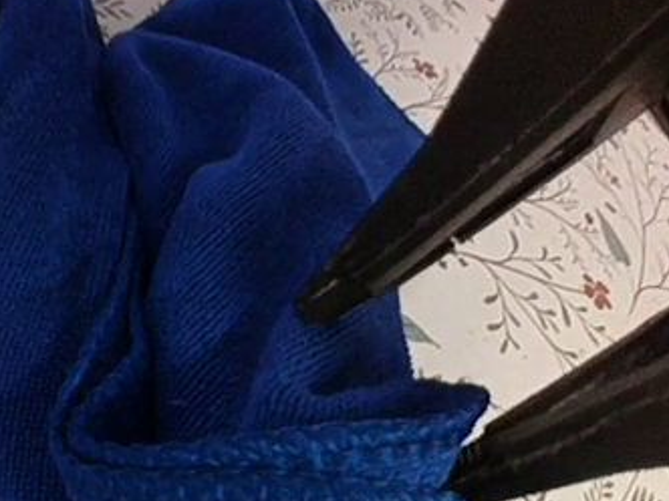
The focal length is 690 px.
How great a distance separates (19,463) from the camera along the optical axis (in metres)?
0.096

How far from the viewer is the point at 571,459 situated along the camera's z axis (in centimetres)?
8.4

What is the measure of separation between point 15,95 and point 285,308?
76 millimetres

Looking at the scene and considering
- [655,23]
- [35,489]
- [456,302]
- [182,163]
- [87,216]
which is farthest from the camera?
[456,302]

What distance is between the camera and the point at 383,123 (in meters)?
0.255

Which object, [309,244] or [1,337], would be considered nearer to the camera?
[1,337]

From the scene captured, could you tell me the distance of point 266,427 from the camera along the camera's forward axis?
0.297 ft

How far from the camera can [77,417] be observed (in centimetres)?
8.9

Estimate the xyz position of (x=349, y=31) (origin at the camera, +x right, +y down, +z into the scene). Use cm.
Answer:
(0.9, -9.8, 29.9)

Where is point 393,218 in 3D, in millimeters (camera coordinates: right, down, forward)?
(8, -4, 91)

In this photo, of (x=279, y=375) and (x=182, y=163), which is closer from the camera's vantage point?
(x=279, y=375)

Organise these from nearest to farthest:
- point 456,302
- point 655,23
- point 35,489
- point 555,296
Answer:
point 655,23, point 35,489, point 456,302, point 555,296

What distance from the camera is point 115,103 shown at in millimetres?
162

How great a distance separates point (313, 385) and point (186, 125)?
3.37 inches

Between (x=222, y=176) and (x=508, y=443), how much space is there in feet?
0.253

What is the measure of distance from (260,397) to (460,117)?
47 mm

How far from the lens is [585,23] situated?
0.246 ft

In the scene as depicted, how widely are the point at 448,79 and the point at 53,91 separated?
0.725 feet

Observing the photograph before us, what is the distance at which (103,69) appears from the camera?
0.169 m

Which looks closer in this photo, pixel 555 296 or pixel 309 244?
pixel 309 244

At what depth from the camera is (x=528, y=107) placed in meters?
0.080

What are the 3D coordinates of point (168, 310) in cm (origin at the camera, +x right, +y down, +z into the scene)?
(-2.8, 1.0, 11.1)

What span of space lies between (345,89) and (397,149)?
3.2 cm
